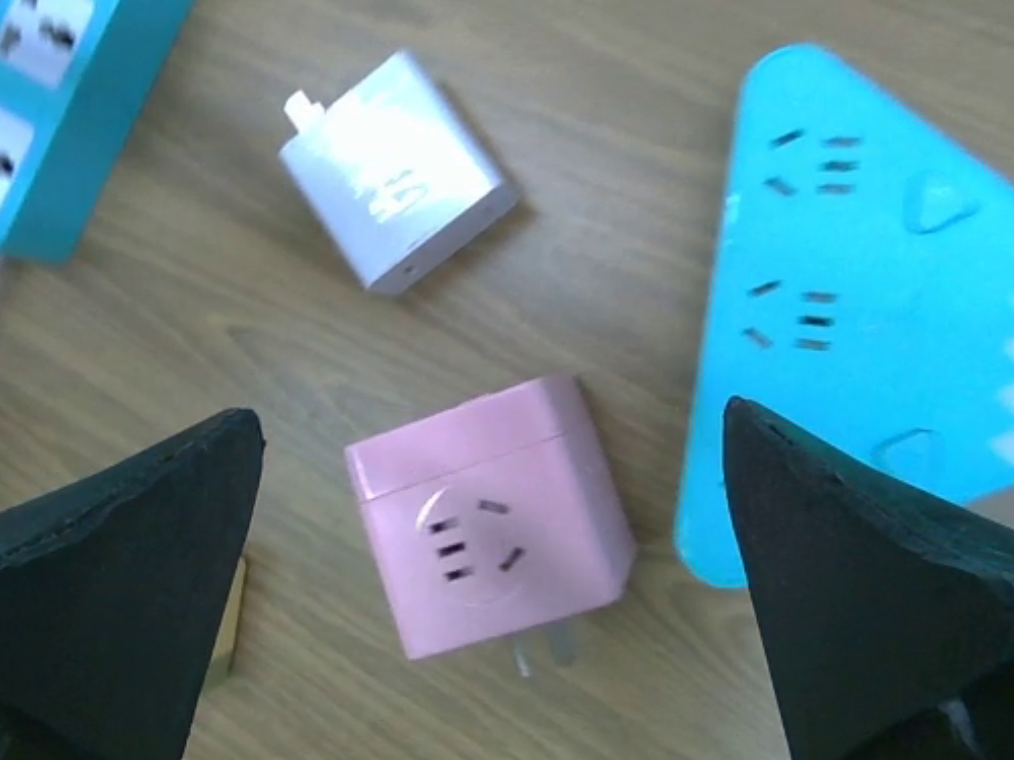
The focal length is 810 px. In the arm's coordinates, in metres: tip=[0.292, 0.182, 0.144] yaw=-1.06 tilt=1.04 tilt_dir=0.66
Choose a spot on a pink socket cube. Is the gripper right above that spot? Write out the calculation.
Pink socket cube: pixel (497, 529)
Spot straight below the gripper: (550, 424)
Gap right in the image ≈ -0.014 m
Gap up in the image ≈ -0.025 m
Image right, in the arm's axes = (cos(yaw), sin(yaw)) = (cos(-1.06), sin(-1.06)) = (0.489, -0.872)
Image up, in the arm's axes = (-sin(yaw), cos(yaw)) = (0.872, 0.489)
Move = gap right × image right + gap up × image up = -0.014 × (0.489, -0.872) + (-0.025) × (0.872, 0.489) = (-0.029, 0.000) m
Goal = tip + move = (0.292, 0.182) + (-0.029, 0.000) = (0.263, 0.182) m
Length of the move = √((-0.029)² + 0.000²) = 0.029 m
Lined up (within 0.02 m)? 0.029 ≥ 0.02, so no
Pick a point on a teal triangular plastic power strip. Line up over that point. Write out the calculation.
Teal triangular plastic power strip: pixel (903, 302)
Spot straight below the gripper: (550, 424)
Gap right in the image ≈ 0.088 m
Gap up in the image ≈ 0.030 m
Image right, in the arm's axes = (cos(yaw), sin(yaw)) = (cos(-1.06), sin(-1.06)) = (0.489, -0.872)
Image up, in the arm's axes = (-sin(yaw), cos(yaw)) = (0.872, 0.489)
Move = gap right × image right + gap up × image up = 0.088 × (0.489, -0.872) + 0.030 × (0.872, 0.489) = (0.069, -0.062) m
Goal = tip + move = (0.292, 0.182) + (0.069, -0.062) = (0.361, 0.120) m
Length of the move = √(0.069² + (-0.062)²) = 0.093 m
Lined up before the move (within 0.02 m)? 0.093 ≥ 0.02, so no
